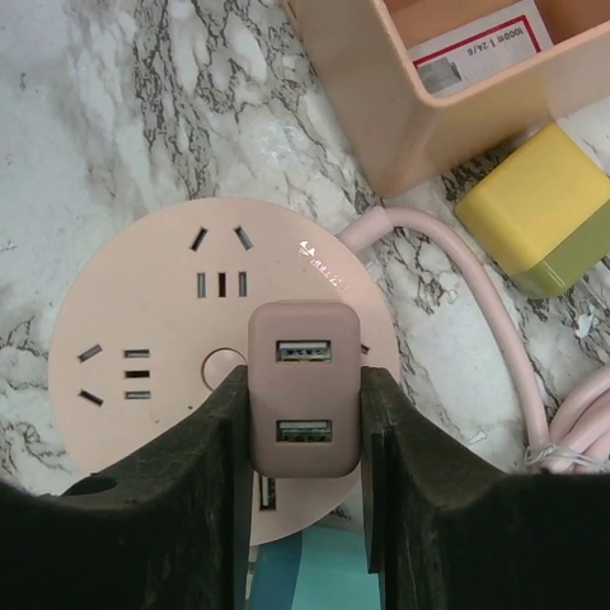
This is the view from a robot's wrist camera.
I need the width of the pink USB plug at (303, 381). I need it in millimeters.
25 mm.
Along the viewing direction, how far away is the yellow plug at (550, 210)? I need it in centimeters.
17.5 cm.
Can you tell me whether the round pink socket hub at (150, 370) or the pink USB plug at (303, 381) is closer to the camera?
The pink USB plug.
